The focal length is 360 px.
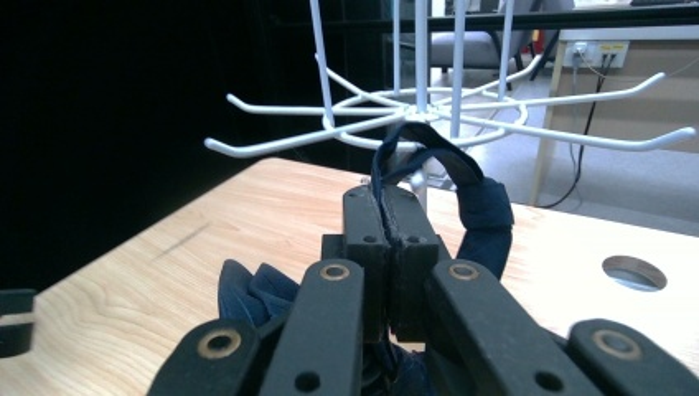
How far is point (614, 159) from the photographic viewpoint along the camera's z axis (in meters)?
1.82

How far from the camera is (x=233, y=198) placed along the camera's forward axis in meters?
0.54

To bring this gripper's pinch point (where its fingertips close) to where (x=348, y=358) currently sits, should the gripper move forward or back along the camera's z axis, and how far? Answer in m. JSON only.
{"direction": "back", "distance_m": 0.062}

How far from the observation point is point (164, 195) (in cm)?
115.7

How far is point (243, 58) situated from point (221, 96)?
0.556 ft

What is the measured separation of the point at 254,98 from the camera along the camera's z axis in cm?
140.5

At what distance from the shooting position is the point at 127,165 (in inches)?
40.53

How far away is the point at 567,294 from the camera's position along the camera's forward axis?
32.6 cm

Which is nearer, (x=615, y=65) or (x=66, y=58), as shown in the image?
(x=66, y=58)

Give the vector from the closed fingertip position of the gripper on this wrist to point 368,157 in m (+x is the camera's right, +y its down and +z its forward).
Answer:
(0.074, -0.174, 1.394)

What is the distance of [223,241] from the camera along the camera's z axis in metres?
0.45

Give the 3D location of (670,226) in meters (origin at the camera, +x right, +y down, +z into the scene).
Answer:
(1.227, 0.112, 1.358)

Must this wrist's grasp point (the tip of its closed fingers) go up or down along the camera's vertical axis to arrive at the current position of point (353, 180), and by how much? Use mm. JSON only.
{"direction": "up", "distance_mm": 32}

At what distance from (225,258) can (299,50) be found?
1106mm

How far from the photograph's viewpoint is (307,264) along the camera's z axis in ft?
1.30

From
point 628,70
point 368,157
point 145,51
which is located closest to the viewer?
point 145,51

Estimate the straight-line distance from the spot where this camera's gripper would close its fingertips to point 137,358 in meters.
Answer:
0.31

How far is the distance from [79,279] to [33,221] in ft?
2.07

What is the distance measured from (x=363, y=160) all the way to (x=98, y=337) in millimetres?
1250

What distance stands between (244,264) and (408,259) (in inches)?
14.18

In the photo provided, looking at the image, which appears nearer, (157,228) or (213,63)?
(157,228)

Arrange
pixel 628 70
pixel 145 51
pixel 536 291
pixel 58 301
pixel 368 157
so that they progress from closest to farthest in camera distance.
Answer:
pixel 536 291
pixel 58 301
pixel 145 51
pixel 628 70
pixel 368 157

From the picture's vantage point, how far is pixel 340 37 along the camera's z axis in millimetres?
1248

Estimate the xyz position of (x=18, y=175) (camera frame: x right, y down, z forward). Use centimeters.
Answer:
(-75.8, -5.0, 81.8)

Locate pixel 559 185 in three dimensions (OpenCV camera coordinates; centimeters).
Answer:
(97.8, -5.6, 165.3)

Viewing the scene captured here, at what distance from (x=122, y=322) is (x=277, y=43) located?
123.0 cm

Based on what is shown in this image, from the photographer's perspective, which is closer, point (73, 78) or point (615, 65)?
point (73, 78)
